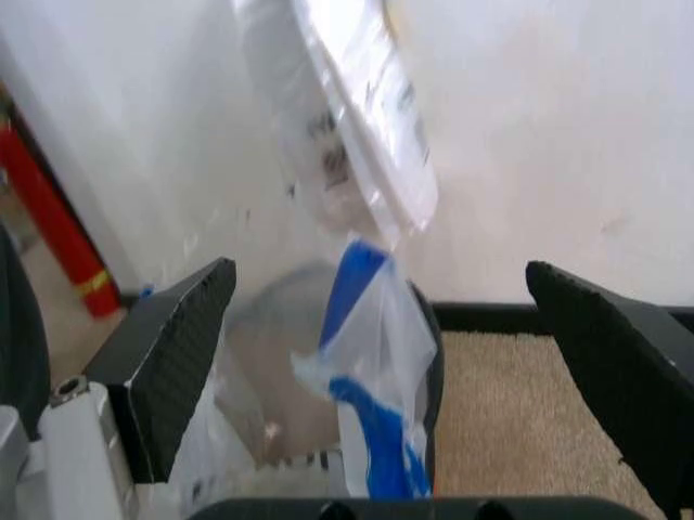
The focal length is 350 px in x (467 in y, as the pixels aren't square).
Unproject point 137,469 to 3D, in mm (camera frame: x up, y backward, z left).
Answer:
(-32, -72, 42)

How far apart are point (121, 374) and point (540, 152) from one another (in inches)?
21.03

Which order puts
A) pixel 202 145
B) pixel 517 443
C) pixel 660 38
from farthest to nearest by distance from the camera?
pixel 202 145 > pixel 517 443 > pixel 660 38

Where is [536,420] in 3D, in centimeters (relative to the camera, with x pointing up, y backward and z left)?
(-17.5, -51.5, -28.8)

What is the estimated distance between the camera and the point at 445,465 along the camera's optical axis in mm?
514

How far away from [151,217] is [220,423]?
609 millimetres

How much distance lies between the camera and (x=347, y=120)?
0.421m

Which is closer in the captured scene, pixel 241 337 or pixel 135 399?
pixel 135 399

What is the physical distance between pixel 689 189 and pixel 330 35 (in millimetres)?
475

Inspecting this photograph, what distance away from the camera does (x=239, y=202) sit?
27.50 inches

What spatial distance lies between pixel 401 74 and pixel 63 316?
120.1 centimetres

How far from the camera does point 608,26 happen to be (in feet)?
1.307

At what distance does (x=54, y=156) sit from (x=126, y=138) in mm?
260

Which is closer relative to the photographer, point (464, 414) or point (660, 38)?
point (660, 38)

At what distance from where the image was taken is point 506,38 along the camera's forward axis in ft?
1.425

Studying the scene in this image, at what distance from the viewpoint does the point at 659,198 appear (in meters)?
0.459

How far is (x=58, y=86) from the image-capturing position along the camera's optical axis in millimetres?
725

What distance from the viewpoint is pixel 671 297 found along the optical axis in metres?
0.510

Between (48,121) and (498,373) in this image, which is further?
(48,121)

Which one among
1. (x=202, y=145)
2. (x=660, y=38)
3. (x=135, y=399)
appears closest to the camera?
(x=135, y=399)

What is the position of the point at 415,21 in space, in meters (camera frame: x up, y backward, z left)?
(0.237, -0.457, -0.098)

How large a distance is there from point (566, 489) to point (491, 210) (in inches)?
11.76

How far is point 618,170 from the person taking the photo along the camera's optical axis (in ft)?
1.507
